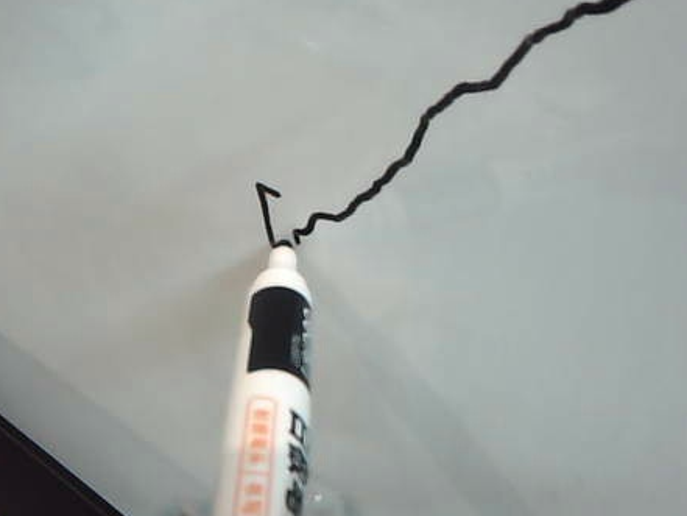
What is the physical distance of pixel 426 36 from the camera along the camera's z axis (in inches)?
5.43

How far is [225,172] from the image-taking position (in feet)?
0.610

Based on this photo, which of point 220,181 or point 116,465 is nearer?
point 220,181

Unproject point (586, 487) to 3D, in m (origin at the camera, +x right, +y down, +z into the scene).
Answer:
(0.056, 0.053, 0.166)

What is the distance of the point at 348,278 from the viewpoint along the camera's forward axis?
178 mm

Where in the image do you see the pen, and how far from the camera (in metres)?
[271, 426], 0.110 metres

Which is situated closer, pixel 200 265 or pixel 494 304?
pixel 494 304

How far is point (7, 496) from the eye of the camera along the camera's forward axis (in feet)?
1.102

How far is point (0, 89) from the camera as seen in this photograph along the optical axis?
227 mm

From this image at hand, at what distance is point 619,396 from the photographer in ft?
0.494

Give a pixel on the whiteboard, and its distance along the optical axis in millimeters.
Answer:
(42, 69), 210 millimeters

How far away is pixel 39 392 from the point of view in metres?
0.317

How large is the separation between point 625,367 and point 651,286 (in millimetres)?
20

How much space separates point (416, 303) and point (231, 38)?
0.076 m

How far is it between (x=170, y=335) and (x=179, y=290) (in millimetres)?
22

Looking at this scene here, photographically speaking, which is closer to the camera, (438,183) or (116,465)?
(438,183)

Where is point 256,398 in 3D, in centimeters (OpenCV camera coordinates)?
(-1.4, 2.3, 11.5)

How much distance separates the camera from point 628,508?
0.533 feet

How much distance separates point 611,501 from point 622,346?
42 millimetres
